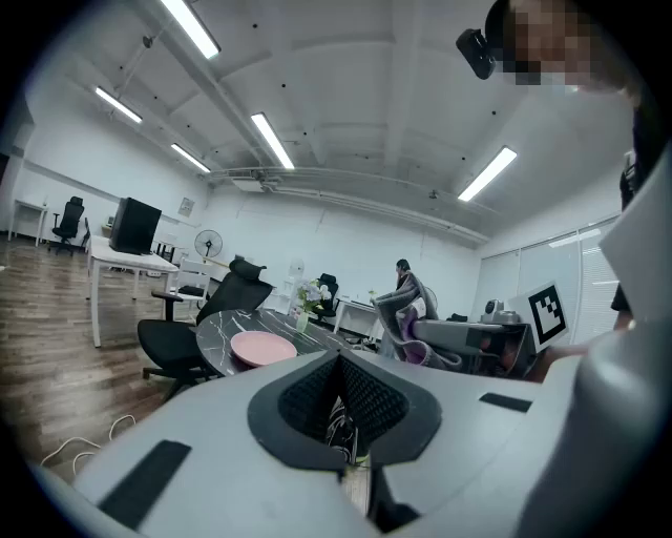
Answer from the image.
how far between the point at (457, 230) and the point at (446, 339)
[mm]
Approximately 3563 millimetres
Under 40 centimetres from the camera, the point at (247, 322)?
No
